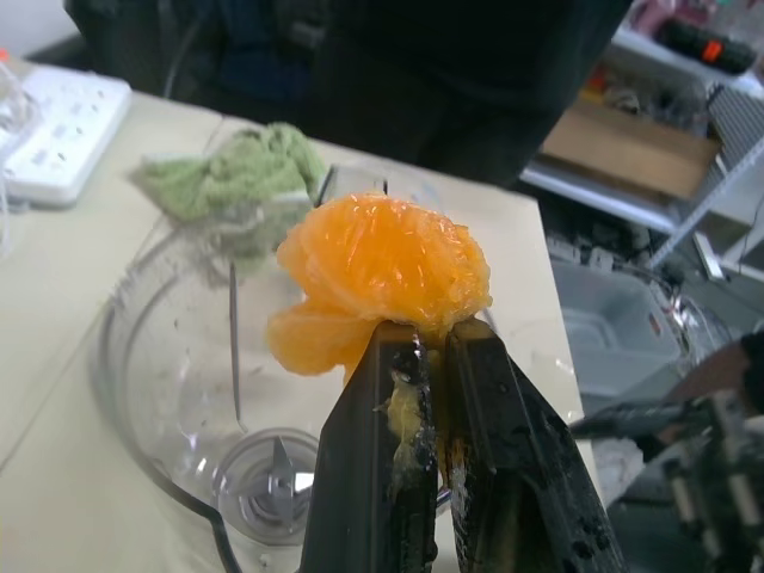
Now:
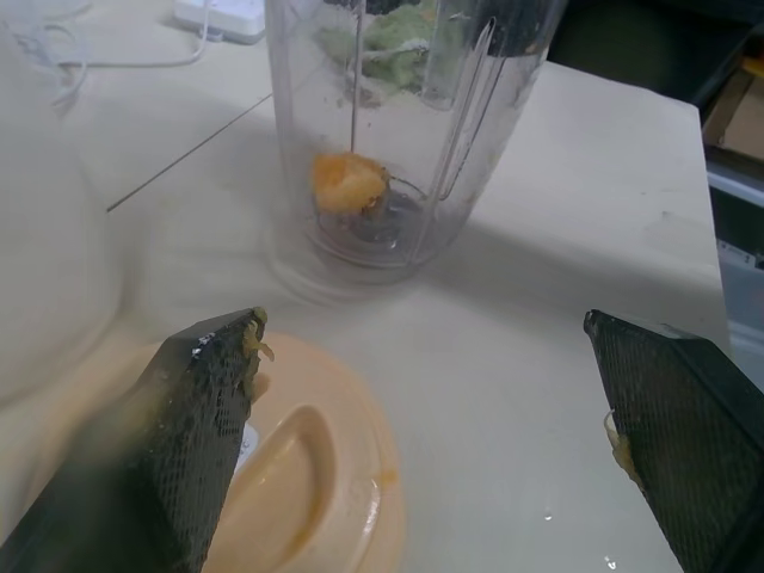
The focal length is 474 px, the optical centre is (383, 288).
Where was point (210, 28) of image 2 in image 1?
[11, 198]
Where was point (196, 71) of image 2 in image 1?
[5, 275]
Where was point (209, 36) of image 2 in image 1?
[12, 208]
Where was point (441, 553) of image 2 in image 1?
out of view
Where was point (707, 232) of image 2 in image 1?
[568, 365]
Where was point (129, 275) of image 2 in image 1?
out of view
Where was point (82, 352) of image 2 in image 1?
out of view
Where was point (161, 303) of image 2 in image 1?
out of view
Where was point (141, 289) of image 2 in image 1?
out of view
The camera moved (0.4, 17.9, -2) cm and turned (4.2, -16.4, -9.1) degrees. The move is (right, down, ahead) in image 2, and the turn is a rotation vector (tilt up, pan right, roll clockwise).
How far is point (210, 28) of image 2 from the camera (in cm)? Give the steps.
In image 1: (11, 198)
Lens distortion: too large to triangulate
Depth ≈ 46.4 cm
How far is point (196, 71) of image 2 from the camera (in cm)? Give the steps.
In image 1: (5, 275)
Lens distortion: small
Without the rotation = (5, 275) rotated by (-4.2, 16.4, 9.1) degrees = (193, 269)
Shift in y = 269 - 71 = 198 px
Pixels from centre = 269 - 288 = -19 px
Depth = (focal length · move down - pixels from centre · move ahead) / shift = (474 · 17.9 - (-19) · (-2)) / 198 = (8484.6 - 38) / 198 = 8446.6 / 198 = 42.7 cm
